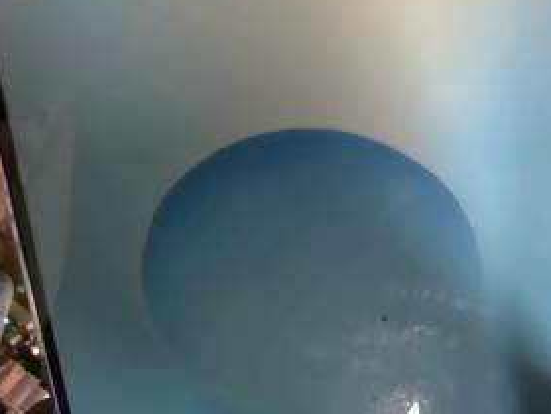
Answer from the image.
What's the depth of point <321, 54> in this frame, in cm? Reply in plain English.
Relative to the camera, point <321, 54> sits at a depth of 6.8 cm.
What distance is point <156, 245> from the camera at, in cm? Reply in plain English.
Measured from the camera, point <156, 245> is 8.1 cm away.
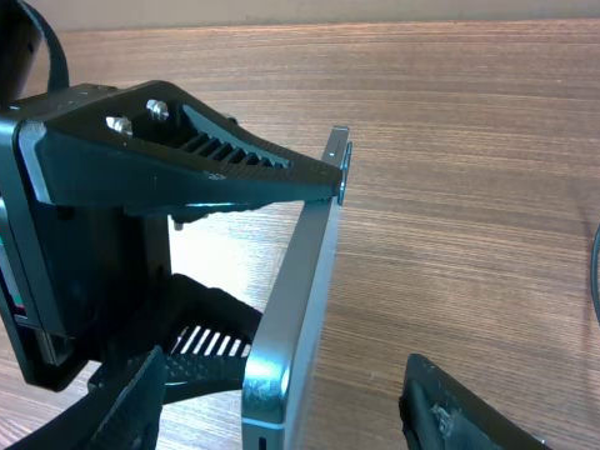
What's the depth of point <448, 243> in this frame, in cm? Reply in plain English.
Relative to the camera, point <448, 243> sits at a depth of 35.0 cm.
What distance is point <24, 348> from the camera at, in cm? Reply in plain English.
Measured from the camera, point <24, 348> is 13.5 cm away.
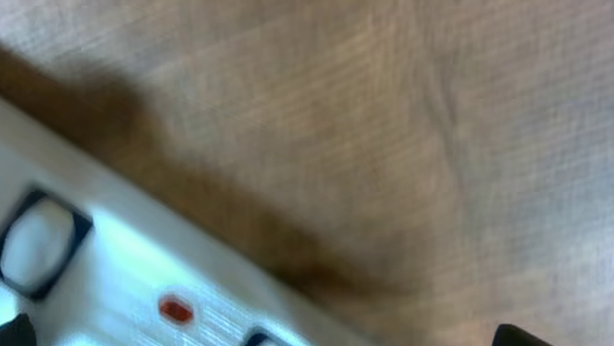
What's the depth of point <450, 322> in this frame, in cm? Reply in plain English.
Relative to the camera, point <450, 322> sits at a depth of 11.7 cm.
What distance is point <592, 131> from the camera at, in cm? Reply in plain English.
Measured from the camera, point <592, 131> is 10.3 cm away.
